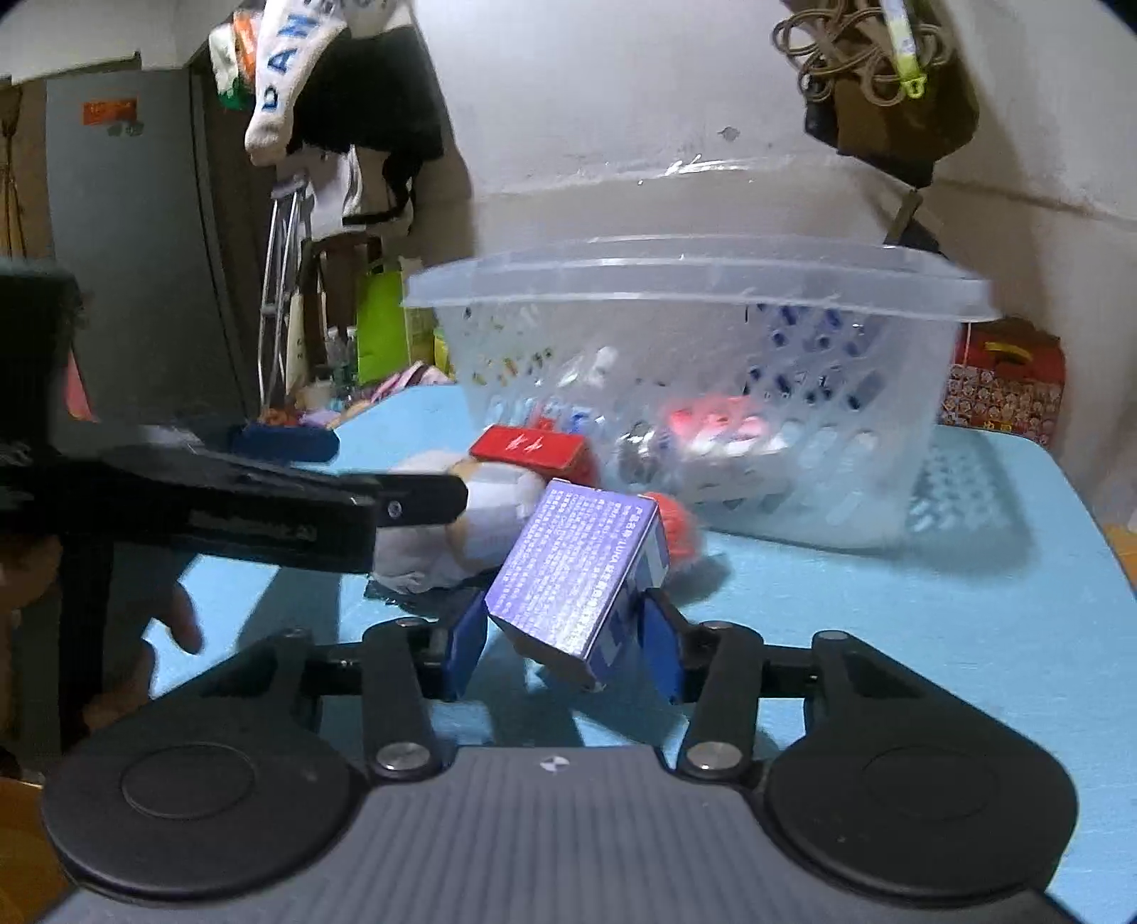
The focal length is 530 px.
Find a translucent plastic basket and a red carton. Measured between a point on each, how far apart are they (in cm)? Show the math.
Translucent plastic basket: at (760, 379), depth ~ 19.5 cm
Red carton: at (546, 453), depth ~ 23.3 cm
Difference across the image ~ 8.9 cm
Depth difference = 23.3 - 19.5 = 3.8 cm
Total distance = sqrt(difference across the image**2 + depth difference**2) = sqrt(8.9**2 + 3.8**2) = 9.7 cm
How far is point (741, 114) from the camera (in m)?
0.768
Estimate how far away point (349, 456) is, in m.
0.383
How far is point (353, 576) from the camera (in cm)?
24.6
